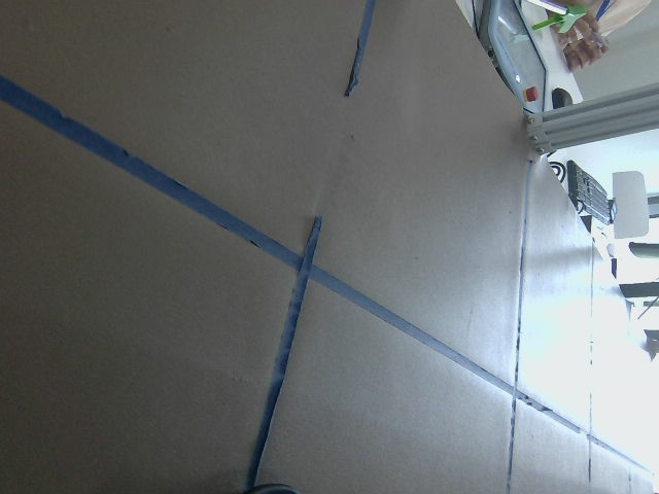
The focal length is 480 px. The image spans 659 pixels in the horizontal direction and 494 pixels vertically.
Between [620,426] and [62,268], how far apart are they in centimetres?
117.7

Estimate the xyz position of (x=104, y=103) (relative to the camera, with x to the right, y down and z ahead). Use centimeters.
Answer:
(-10.8, -7.0, 23.0)

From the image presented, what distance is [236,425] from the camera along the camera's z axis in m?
0.270

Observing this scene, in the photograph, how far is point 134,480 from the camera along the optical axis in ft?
0.732

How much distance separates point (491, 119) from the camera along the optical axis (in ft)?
2.005

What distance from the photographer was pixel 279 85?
0.322 meters

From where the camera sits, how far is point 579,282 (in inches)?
34.24

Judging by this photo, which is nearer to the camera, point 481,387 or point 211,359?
point 211,359

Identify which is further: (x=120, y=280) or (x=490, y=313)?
(x=490, y=313)

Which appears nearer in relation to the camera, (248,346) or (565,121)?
(248,346)

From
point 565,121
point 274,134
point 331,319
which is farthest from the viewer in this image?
point 565,121

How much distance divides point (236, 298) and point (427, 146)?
0.281m

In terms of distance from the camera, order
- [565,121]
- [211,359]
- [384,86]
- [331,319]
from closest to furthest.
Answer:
[211,359] < [331,319] < [384,86] < [565,121]

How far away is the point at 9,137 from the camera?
19.7 centimetres

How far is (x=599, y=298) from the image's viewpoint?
38.90 inches

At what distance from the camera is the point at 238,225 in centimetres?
28.3

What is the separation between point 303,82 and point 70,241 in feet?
0.648

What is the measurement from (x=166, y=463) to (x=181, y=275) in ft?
0.308

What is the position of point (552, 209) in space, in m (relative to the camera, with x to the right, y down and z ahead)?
(0.363, -0.065, 0.779)

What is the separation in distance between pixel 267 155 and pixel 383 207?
0.131m

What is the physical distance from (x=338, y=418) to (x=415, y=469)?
11.7cm

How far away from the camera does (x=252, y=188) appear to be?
0.295 m

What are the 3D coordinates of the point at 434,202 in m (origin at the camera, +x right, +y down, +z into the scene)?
(0.104, -0.046, 0.474)
